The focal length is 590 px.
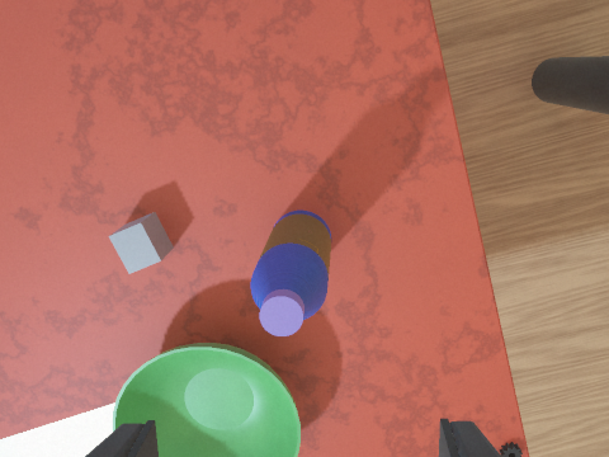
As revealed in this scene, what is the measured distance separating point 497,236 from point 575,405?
0.468m

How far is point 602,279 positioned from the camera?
127.2 centimetres

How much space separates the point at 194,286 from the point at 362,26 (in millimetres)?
299

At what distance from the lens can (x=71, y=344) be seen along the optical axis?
62.9 centimetres

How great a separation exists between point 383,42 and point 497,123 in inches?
29.55

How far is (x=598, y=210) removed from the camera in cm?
123.1

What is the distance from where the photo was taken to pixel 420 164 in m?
0.553

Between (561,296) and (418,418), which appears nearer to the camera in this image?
(418,418)

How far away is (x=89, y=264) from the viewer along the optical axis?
603 millimetres

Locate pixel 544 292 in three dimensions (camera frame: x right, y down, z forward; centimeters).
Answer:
(53.9, 14.4, 128.9)

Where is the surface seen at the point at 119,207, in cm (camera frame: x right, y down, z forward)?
(-17.8, -2.0, 58.5)

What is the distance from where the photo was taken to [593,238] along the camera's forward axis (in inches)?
49.14

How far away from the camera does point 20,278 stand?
0.613 meters

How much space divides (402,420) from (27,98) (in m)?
0.491

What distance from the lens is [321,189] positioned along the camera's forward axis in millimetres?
566

